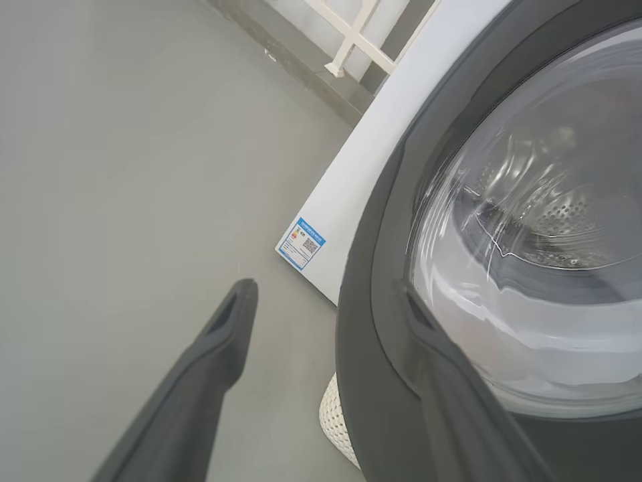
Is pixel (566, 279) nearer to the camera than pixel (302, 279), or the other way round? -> Pixel (566, 279).
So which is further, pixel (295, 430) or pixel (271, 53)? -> Pixel (271, 53).
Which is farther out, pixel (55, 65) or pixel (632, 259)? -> Pixel (55, 65).
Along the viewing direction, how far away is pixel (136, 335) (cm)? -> 49.6 centimetres.
